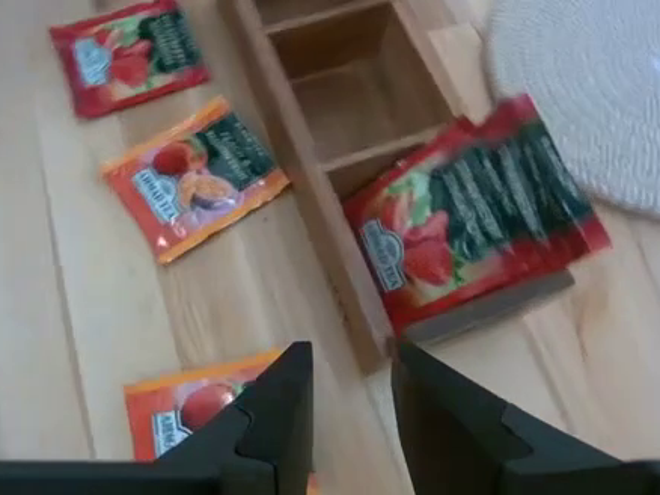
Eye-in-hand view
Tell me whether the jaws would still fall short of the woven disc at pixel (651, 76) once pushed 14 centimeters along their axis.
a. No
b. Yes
b
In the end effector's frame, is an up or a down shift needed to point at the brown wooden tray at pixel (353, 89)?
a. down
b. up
b
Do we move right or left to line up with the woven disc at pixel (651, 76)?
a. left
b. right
b
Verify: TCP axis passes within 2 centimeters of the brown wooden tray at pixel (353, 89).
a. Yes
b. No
b
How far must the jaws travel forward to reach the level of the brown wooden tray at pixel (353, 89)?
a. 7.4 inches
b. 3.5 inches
a
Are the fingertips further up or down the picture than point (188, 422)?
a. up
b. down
a
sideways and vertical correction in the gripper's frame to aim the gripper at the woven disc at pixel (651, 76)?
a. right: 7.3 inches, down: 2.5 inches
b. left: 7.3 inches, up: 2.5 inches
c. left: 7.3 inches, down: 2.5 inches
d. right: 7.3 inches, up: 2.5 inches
d
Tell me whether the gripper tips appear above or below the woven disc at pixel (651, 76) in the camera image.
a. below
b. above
a
